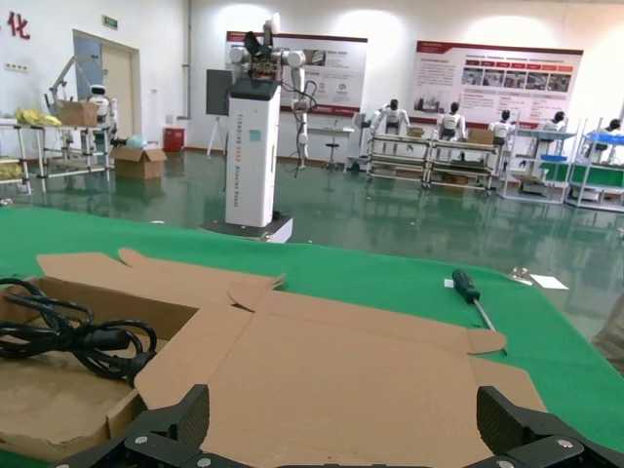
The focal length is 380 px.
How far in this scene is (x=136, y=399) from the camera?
0.289 meters

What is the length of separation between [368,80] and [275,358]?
679.0 centimetres

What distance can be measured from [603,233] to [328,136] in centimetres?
430.7

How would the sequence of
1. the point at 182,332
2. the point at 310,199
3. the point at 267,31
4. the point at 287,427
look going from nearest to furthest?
the point at 287,427
the point at 182,332
the point at 267,31
the point at 310,199

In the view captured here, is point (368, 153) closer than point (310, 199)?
No

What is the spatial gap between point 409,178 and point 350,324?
620.6cm

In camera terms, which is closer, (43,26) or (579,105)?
(43,26)

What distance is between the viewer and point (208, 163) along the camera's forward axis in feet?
22.149

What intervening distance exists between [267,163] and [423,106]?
15.475 feet

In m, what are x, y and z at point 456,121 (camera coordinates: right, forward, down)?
(2.238, 5.969, -1.803)

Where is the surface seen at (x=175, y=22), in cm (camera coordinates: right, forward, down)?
(-254.7, 692.6, -390.7)

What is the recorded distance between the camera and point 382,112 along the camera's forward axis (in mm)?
6122

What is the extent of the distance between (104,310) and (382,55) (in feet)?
22.334

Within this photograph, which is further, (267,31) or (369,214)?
(369,214)

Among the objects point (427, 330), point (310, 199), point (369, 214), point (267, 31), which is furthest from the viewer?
point (310, 199)

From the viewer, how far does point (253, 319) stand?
41.2 centimetres

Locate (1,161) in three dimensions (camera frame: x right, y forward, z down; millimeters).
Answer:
(-3241, 3914, -776)

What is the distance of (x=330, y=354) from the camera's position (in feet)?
1.218

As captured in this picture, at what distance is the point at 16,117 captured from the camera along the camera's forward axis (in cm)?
389.0

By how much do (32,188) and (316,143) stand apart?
14.081 feet

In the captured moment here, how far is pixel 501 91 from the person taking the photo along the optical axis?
6.100 m

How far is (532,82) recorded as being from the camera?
235.29 inches

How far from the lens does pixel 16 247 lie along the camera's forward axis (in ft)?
2.240
